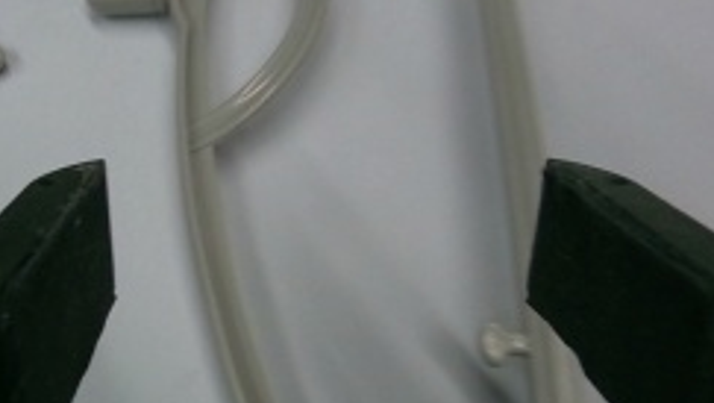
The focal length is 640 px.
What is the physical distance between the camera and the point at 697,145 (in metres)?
0.199

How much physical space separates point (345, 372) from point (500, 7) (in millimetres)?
117

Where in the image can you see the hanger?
(213, 175)

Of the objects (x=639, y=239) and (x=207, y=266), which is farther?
(x=207, y=266)

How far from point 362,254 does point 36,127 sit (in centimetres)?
10.6

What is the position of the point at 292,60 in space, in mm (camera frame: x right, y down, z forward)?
(-20, -42, 188)

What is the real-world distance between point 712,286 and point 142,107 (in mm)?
161

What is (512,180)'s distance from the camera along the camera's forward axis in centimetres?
18.5

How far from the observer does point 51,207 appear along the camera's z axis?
79 mm

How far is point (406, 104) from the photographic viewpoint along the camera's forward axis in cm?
19.8

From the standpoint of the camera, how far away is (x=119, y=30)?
0.666 feet

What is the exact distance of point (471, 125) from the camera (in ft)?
0.645

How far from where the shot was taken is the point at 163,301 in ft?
0.542

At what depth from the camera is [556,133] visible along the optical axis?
0.648 ft

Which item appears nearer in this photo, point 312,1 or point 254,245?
point 254,245

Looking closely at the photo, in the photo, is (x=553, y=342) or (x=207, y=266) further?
(x=207, y=266)

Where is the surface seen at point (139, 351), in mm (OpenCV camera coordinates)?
(-55, 38, 159)

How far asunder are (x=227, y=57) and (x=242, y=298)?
0.264 ft
